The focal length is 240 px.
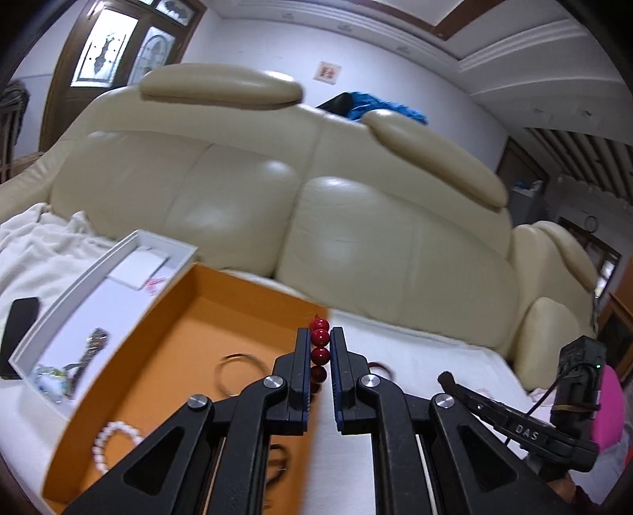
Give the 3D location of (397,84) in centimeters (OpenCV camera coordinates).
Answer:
(130.9, -301.0, 289.1)

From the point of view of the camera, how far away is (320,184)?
50.7 centimetres

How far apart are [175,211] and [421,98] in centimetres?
422.6

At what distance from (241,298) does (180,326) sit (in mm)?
97

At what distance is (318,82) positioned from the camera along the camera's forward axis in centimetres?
296.7

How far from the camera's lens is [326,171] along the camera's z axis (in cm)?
55.9

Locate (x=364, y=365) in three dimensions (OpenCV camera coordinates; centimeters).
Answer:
(1.9, 3.8, 9.2)

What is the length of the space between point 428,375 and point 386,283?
192 millimetres

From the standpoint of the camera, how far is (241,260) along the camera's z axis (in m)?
0.45

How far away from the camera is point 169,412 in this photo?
0.619 feet

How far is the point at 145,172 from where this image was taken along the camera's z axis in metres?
0.40

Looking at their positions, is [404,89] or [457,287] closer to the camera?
[457,287]

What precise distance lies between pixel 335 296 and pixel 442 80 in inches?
178.32

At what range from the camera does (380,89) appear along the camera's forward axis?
2963 millimetres

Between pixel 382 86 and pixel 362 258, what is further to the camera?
pixel 382 86

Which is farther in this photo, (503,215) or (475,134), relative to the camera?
(475,134)

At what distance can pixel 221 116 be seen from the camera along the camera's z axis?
50.7 cm
